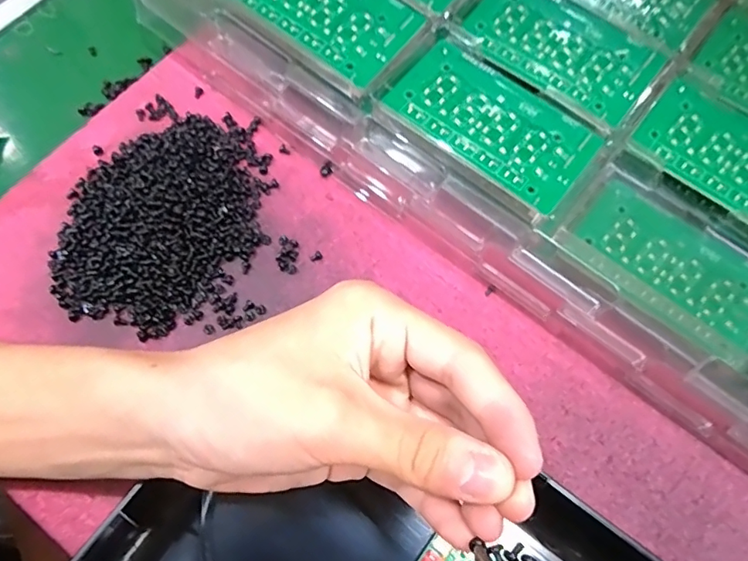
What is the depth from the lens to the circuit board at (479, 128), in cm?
27.6
